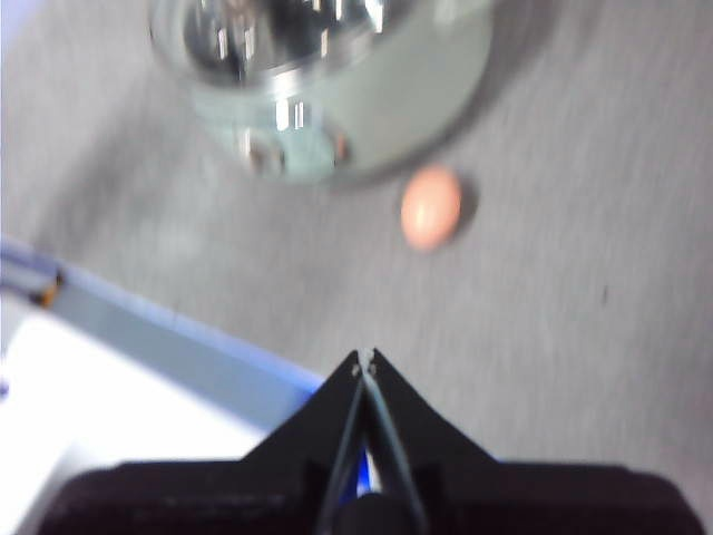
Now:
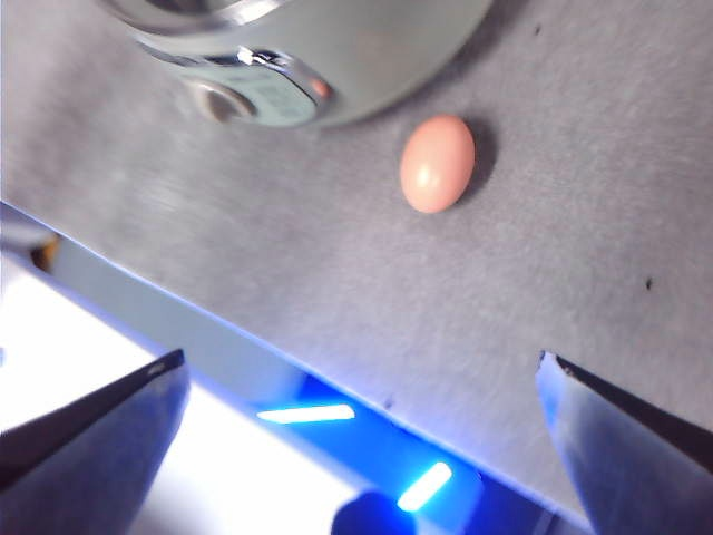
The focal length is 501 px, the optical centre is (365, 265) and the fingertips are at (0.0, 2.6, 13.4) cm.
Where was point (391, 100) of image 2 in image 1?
[394, 159]
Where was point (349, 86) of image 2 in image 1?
[363, 143]
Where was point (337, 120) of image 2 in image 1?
[349, 173]
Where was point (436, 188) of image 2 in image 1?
[430, 228]
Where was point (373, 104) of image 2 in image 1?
[379, 161]
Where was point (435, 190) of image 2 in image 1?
[429, 229]
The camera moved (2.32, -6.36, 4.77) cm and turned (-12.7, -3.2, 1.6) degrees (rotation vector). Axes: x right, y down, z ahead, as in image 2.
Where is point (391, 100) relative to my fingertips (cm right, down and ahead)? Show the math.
Same point in image 1: (394, 159)
Lens distortion: small
Corrected for the turn = (394, 159) rotated by (12.7, 3.2, -1.6) degrees = (421, 33)
Shift in y = 33 - 100 = -67 px
Pixels from centre = 33 - 265 = -232 px
Depth = (focal length · move down - pixels from centre · move ahead) / shift = (501 · (-6.36) - (-232) · 4.77) / (-67) = (-3186.36 - (-1106.64)) / (-67) = -2079.72 / (-67) = 31.0 cm
Right of the camera = (x - centre x) · depth / focal length = (391 - 365) · 31.0 / 501 = 1.6 cm
Down from the camera = (y - centre y) · depth / focal length = (100 - 265) · 31.0 / 501 = -10.2 cm
Offset = (right, down, depth) - fingertips = (1.6, -10.2, 31.0) - (0.0, 2.6, 13.4) = (1.6, -12.8, 17.6) cm
Between the fingers? no
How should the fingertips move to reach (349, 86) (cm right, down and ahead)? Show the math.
Same point in image 1: (363, 143)
Lens distortion: small
Corrected for the turn = (363, 143) rotated by (12.7, 3.2, -1.6) degrees = (387, 16)
Shift in y = 16 - 86 = -70 px
Pixels from centre = 16 - 265 = -249 px
Depth = (focal length · move down - pixels from centre · move ahead) / shift = (501 · (-6.36) - (-249) · 4.77) / (-70) = (-3186.36 - (-1187.73)) / (-70) = -1998.63 / (-70) = 28.6 cm
Right of the camera = (x - centre x) · depth / focal length = (349 - 365) · 28.6 / 501 = -0.9 cm
Down from the camera = (y - centre y) · depth / focal length = (86 - 265) · 28.6 / 501 = -10.2 cm
Offset = (right, down, depth) - fingertips = (-0.9, -10.2, 28.6) - (0.0, 2.6, 13.4) = (-0.9, -12.8, 15.2) cm
Between the fingers? no
